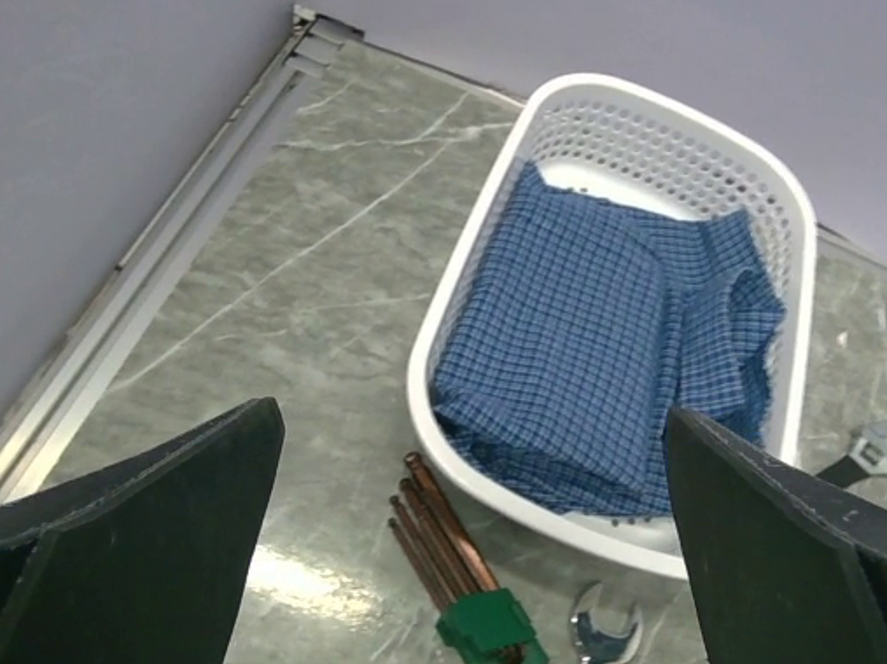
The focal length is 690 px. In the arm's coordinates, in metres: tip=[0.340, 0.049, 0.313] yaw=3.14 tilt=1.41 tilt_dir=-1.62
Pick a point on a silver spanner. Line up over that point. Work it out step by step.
Silver spanner: pixel (602, 652)
Where the gripper would land: (347, 609)
Error right in the picture ≈ 0.158 m
Error up in the picture ≈ -0.018 m
Picture right, in the arm's axes = (cos(yaw), sin(yaw)) = (cos(3.14), sin(3.14)) = (-1.000, 0.002)
Picture up, in the arm's axes = (-sin(yaw), cos(yaw)) = (-0.002, -1.000)
Move = error right · picture right + error up · picture up = 0.158 · (-1.000, 0.002) + (-0.018) · (-0.002, -1.000) = (-0.158, 0.018) m
Goal = tip + move = (0.340, 0.049) + (-0.158, 0.018) = (0.182, 0.067) m
Length of the move = √((-0.158)² + 0.018²) = 0.159 m
Lined up before the move (within 0.02 m)? 0.159 ≥ 0.02, so no
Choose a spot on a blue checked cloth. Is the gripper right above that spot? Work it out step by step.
Blue checked cloth: pixel (611, 315)
Where the gripper would land: (347, 609)
Error right in the picture ≈ 0.154 m
Error up in the picture ≈ 0.192 m
Picture right, in the arm's axes = (cos(yaw), sin(yaw)) = (cos(3.14), sin(3.14)) = (-1.000, 0.002)
Picture up, in the arm's axes = (-sin(yaw), cos(yaw)) = (-0.002, -1.000)
Move = error right · picture right + error up · picture up = 0.154 · (-1.000, 0.002) + 0.192 · (-0.002, -1.000) = (-0.154, -0.192) m
Goal = tip + move = (0.340, 0.049) + (-0.154, -0.192) = (0.186, -0.143) m
Length of the move = √((-0.154)² + (-0.192)²) = 0.246 m
Lined up (within 0.02 m)? 0.246 ≥ 0.02, so no
